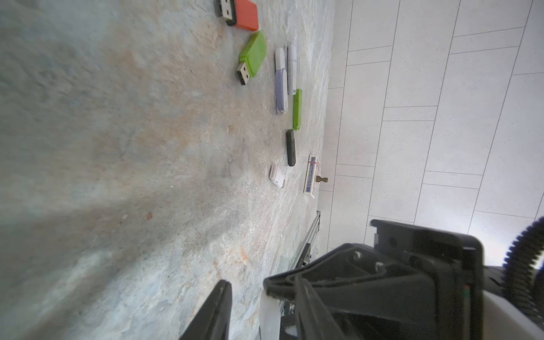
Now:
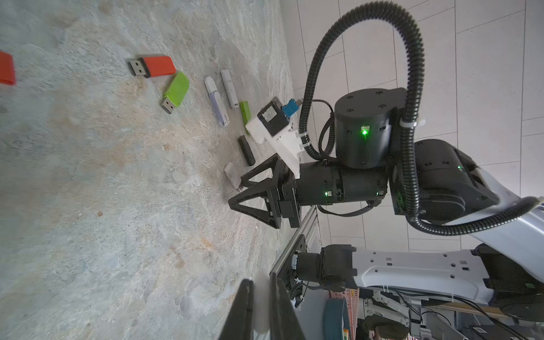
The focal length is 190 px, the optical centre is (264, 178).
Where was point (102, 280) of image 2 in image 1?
[137, 317]
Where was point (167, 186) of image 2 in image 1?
[223, 182]
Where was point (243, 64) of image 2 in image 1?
[304, 45]
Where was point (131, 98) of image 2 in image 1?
[209, 48]
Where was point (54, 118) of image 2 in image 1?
[112, 48]
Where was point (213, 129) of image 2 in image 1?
[271, 115]
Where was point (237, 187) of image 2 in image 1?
[278, 189]
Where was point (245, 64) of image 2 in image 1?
[305, 45]
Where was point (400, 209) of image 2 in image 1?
moved
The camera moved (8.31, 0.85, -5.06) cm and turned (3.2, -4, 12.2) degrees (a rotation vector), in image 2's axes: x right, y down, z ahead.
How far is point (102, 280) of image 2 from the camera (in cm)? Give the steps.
Same point in image 1: (137, 317)
Lens distortion: small, but non-square pixels can throw off triangulation
Depth ≈ 14.6 cm
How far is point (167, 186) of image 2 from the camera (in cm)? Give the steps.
Same point in image 1: (223, 182)
Lens distortion: small
With the camera's turn undone = (223, 182) rotated by (-3.2, 4, -12.2) degrees = (239, 200)
Disparity in x = 239 − 167 = 72 px
Pixels from centre = 239 − 264 = -25 px
Depth = (focal length × move right − pixels from centre × move ahead) / disparity = (190 × 8.31 − (-25) × (-5.06)) / 72 = (1578.9 − 126.5) / 72 = 1452.4 / 72 = 20.2 cm
